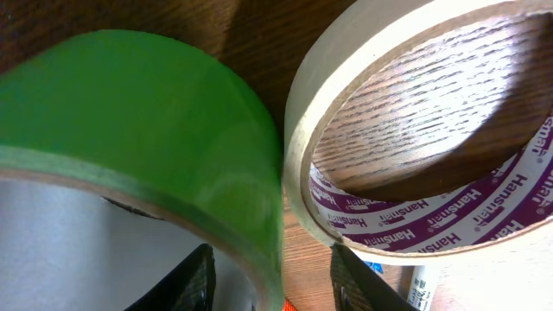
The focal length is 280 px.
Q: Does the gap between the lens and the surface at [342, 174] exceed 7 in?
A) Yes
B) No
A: B) No
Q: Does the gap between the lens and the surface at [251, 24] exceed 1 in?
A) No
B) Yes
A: B) Yes
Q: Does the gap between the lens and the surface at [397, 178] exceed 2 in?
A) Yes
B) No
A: A) Yes
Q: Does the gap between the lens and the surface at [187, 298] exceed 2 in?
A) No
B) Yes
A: B) Yes
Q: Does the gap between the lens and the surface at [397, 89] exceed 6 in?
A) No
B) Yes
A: A) No
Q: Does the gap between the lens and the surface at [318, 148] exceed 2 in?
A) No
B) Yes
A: B) Yes
